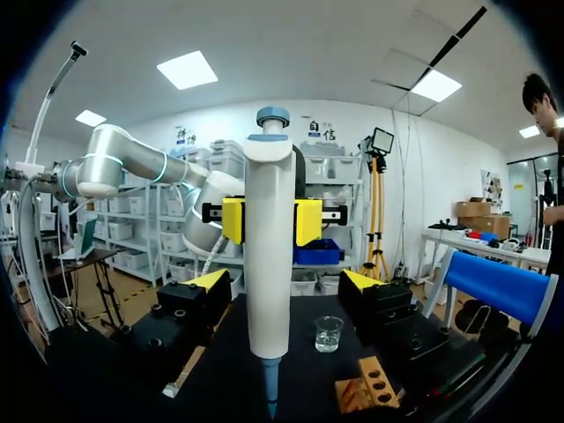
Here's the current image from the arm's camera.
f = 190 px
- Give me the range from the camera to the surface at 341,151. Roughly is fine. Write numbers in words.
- Eight feet
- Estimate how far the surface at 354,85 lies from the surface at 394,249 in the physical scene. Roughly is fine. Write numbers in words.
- Eight feet
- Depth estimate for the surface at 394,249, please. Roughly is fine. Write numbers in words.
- Seven feet
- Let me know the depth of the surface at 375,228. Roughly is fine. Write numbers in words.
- Seven feet
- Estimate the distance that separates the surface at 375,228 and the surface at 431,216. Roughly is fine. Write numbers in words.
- Four feet
